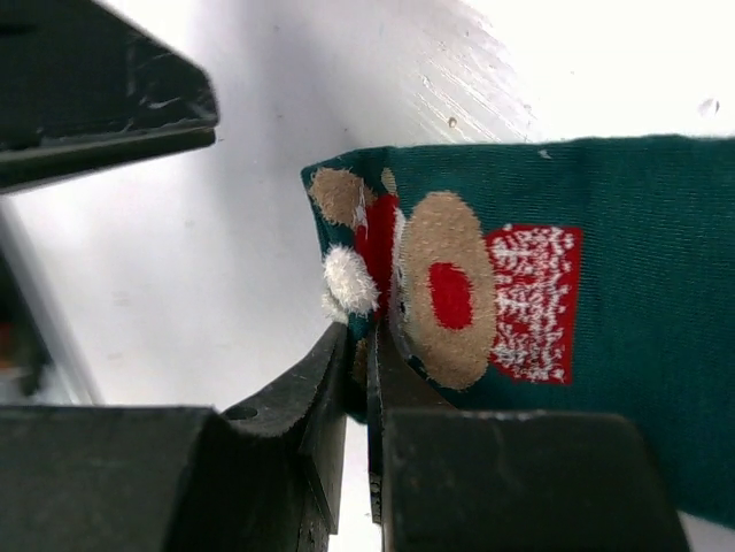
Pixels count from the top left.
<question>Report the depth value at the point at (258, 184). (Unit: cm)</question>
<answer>19cm</answer>
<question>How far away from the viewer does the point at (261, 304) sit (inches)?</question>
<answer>8in</answer>
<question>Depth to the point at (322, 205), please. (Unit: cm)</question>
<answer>13cm</answer>
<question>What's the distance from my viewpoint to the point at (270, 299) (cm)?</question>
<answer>19cm</answer>
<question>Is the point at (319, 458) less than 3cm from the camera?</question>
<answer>no</answer>
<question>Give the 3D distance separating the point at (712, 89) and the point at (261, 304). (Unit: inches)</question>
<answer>6in</answer>
